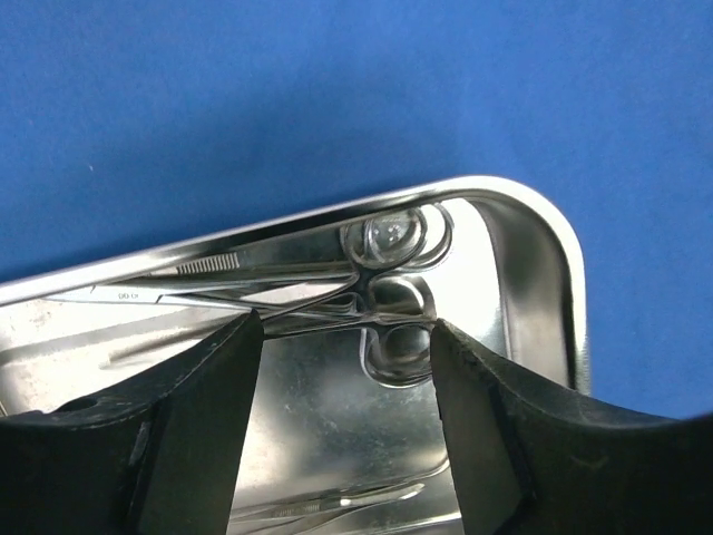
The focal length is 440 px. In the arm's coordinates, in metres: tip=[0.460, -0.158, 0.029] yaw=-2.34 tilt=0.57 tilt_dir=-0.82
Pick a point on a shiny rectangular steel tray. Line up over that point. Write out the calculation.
Shiny rectangular steel tray: pixel (330, 431)
Where the gripper would land: (342, 316)
Gap right in the image ≈ -0.005 m
Gap up in the image ≈ -0.049 m
Image right, in the arm's axes = (cos(yaw), sin(yaw)) = (cos(-2.34), sin(-2.34)) = (-0.696, -0.718)
Image up, in the arm's axes = (-sin(yaw), cos(yaw)) = (0.718, -0.696)
Move = gap right × image right + gap up × image up = -0.005 × (-0.696, -0.718) + (-0.049) × (0.718, -0.696) = (-0.032, 0.038) m
Target = tip + move = (0.460, -0.158) + (-0.032, 0.038) = (0.428, -0.120) m
Distance to move = √((-0.032)² + 0.038²) = 0.050 m
Lined up to begin with (within 0.02 m)? 0.050 ≥ 0.02, so no
